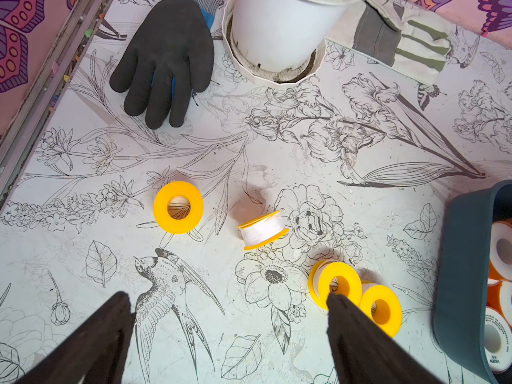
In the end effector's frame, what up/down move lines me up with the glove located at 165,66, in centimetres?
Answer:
6.9cm up
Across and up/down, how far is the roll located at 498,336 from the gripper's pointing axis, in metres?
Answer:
0.343m to the right; 0.220m down
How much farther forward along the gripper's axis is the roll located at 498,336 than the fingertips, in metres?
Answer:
0.116m
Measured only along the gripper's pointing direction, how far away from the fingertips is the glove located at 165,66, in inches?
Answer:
10.8in
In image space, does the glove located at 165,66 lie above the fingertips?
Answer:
yes
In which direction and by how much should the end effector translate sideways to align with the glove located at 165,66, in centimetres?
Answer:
8.8cm to the left
